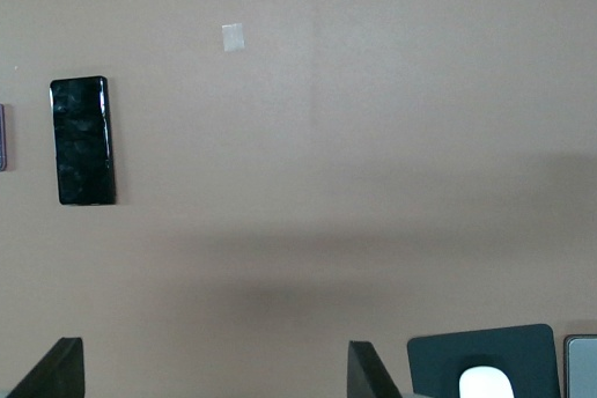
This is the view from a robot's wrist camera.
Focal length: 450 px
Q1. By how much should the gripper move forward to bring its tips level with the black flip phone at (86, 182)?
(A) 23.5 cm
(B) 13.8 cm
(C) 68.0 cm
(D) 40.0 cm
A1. D

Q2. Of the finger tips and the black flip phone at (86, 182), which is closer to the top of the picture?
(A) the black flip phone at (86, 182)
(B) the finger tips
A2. A

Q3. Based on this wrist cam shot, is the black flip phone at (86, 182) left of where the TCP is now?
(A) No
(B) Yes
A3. B

